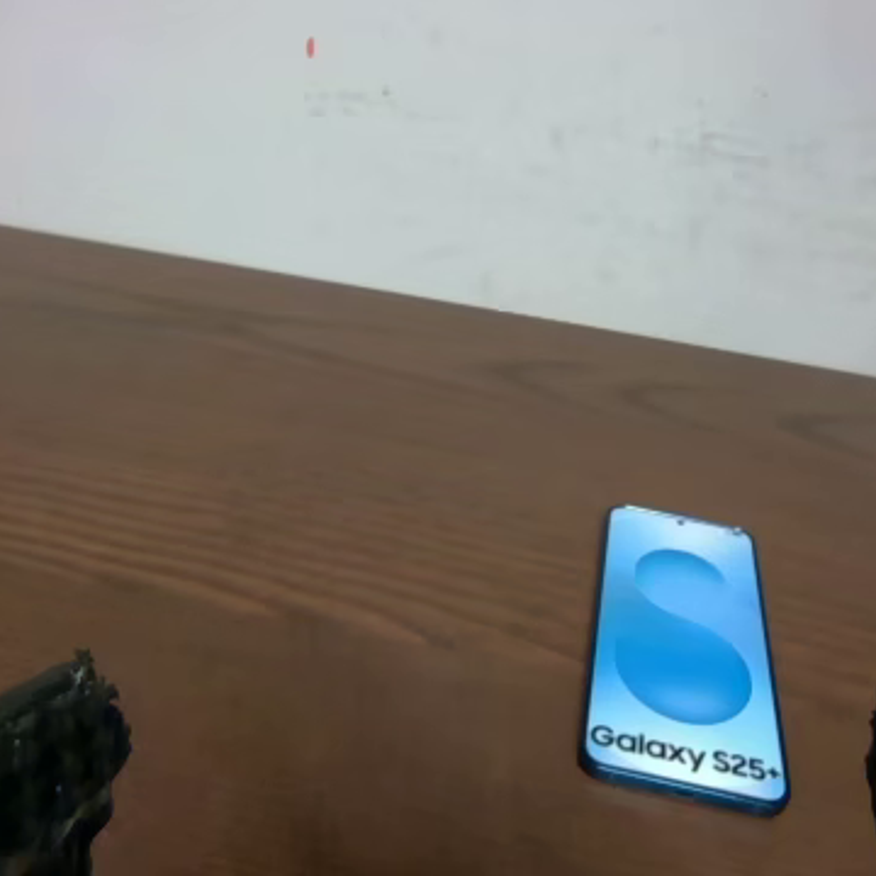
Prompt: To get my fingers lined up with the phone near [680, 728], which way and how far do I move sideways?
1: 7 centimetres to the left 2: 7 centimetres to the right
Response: 2: 7 centimetres to the right

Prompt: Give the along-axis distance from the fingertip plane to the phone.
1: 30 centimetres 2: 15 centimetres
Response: 2: 15 centimetres

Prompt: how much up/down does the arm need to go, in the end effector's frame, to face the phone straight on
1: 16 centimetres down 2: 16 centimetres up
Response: 1: 16 centimetres down

